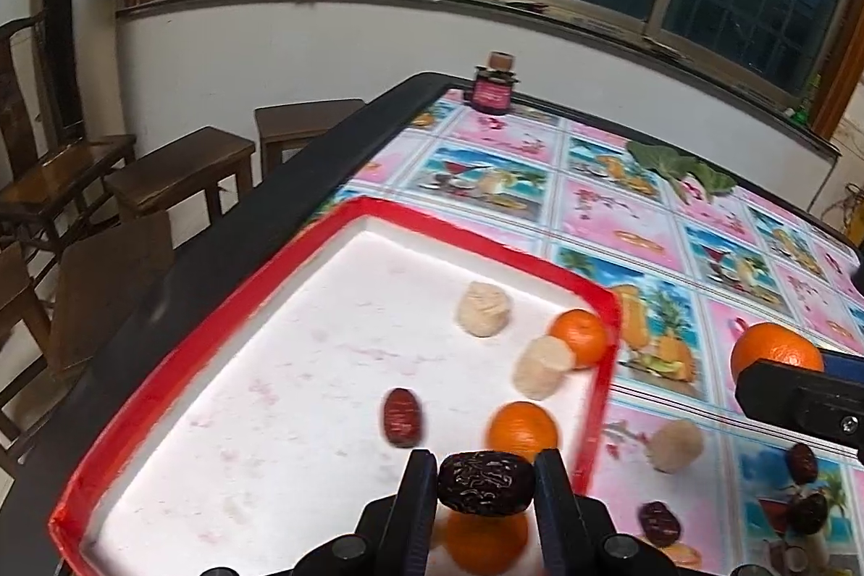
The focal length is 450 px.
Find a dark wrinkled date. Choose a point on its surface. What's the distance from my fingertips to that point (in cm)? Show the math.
Where the fingertips would meet: at (482, 463), depth ≈ 13.1 cm
Dark wrinkled date: at (403, 423), depth ≈ 20.5 cm
Ahead = object depth - fingertip depth = 20.5 - 13.1 = 7.4 cm
Right of the fingertips ≈ -3.8 cm
Down from the fingertips ≈ 0.1 cm
Straight-line distance = √(ahead² + right² + down²) = √(7.4² + (-3.8)² + 0.1²) = 8.3 cm
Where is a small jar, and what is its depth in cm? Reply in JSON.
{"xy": [491, 96], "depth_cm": 55.3}
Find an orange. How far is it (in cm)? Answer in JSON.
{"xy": [765, 341], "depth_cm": 12.4}
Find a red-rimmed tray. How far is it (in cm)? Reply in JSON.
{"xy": [250, 449], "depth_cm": 19.3}
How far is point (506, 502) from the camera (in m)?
0.113
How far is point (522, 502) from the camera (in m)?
0.115
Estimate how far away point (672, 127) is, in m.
1.199
